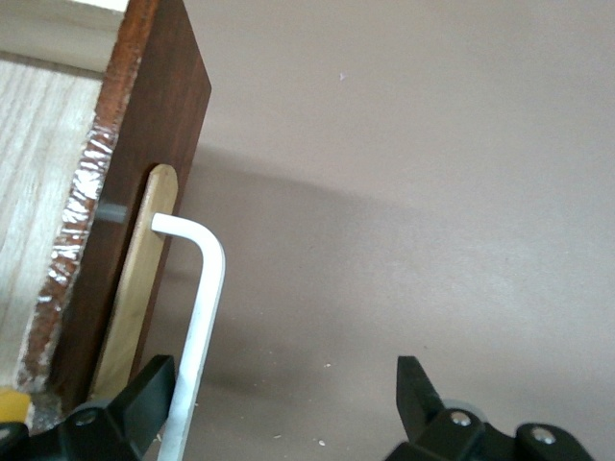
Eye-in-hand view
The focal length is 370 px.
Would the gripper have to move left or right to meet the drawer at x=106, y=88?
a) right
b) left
b)
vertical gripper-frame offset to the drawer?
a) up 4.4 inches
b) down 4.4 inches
a)
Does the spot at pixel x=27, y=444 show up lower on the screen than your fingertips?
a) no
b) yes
b)
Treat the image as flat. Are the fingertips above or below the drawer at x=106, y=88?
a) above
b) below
b)
